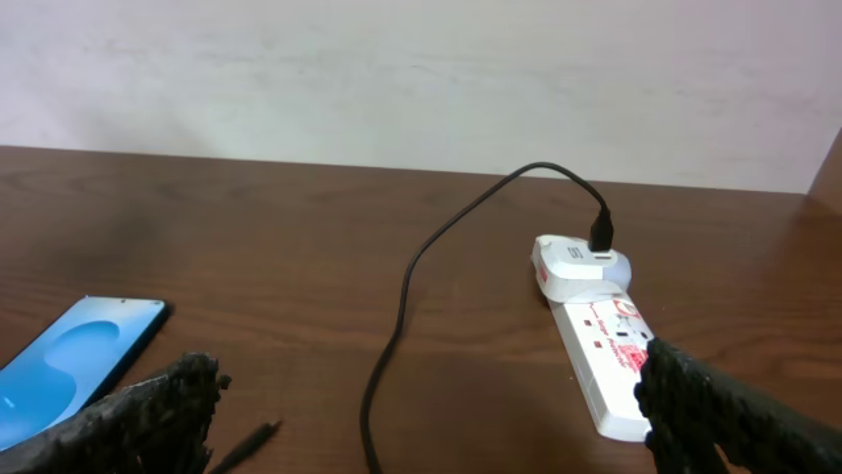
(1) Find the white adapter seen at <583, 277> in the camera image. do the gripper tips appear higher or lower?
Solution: lower
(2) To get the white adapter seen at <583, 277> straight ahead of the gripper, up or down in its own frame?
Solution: down
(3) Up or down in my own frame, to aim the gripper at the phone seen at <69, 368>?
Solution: down
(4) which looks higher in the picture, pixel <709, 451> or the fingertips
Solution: the fingertips
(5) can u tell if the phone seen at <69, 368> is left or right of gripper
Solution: left
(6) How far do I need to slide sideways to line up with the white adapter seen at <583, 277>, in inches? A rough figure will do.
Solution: right 5 in
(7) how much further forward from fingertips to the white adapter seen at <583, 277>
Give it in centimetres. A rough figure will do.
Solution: 22 cm
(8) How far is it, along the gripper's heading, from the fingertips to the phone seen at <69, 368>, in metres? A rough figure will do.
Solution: 0.14 m
